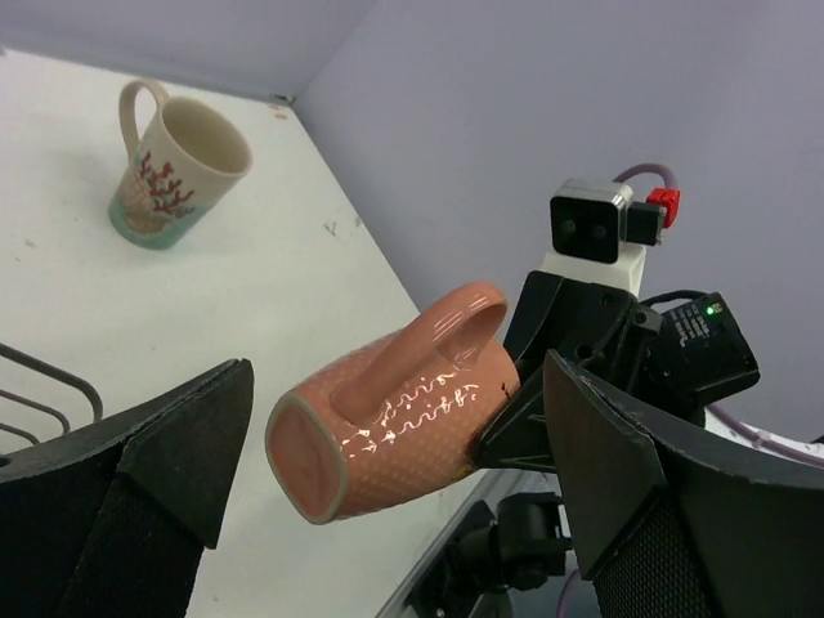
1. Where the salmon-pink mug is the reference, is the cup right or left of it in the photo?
left
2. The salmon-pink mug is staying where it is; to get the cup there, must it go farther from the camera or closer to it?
closer
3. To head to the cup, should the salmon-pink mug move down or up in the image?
up
